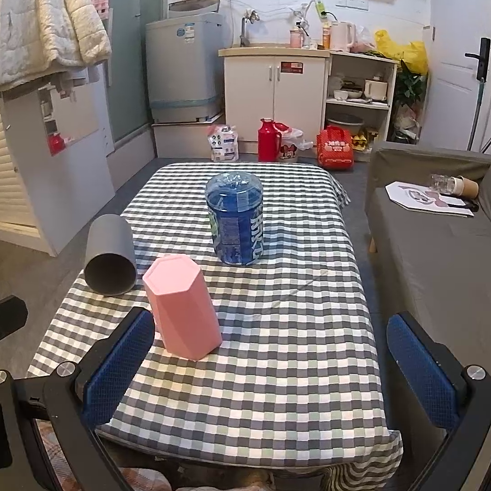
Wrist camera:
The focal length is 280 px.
The real width of the blue bottle located at [233, 194] is roughly 64 millimetres.
The longest visible dimension of the blue bottle located at [233, 194] is 121 millimetres.
Ranking the red flask located at [268, 137] and the grey cup located at [109, 265] by depth, the farther comes out as the red flask.
The estimated distance from the red flask located at [268, 137] to the pink cup located at [185, 317] is 1531 millimetres.
